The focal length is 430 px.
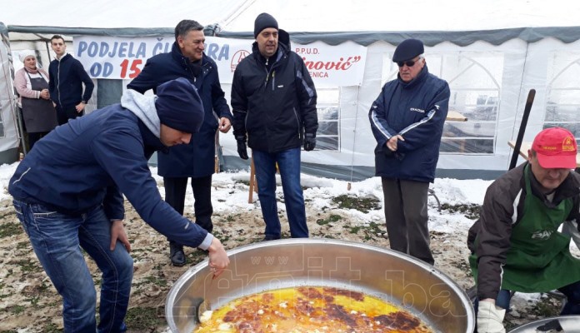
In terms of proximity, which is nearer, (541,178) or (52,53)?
(541,178)

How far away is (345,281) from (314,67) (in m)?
4.22

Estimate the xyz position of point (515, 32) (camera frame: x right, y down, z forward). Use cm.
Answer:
(307, -183, 586)

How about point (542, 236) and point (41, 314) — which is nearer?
point (542, 236)

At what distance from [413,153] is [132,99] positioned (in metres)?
2.22

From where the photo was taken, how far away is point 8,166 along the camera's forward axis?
296 inches

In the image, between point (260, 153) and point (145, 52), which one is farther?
point (145, 52)

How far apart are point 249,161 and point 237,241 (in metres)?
2.76

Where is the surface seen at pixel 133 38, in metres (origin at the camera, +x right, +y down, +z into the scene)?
(-2.50, -2.05, 6.89)

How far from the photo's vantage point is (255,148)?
4078 mm

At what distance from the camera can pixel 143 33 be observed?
676 centimetres

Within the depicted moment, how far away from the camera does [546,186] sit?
2.23 m

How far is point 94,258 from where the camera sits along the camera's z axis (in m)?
2.49

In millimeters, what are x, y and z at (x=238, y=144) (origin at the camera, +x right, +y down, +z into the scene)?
(-505, -218, 4238)

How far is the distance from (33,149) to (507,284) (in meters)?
2.70

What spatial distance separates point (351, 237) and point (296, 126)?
1.49 m

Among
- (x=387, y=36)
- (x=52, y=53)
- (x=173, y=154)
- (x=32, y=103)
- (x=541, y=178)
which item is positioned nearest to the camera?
(x=541, y=178)

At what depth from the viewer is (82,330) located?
226 cm

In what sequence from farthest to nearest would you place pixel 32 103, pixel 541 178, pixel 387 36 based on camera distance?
pixel 32 103, pixel 387 36, pixel 541 178

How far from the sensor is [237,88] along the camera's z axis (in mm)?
4062

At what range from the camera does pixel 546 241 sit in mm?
2506

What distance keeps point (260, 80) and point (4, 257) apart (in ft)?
9.94

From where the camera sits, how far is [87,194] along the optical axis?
2.12 m
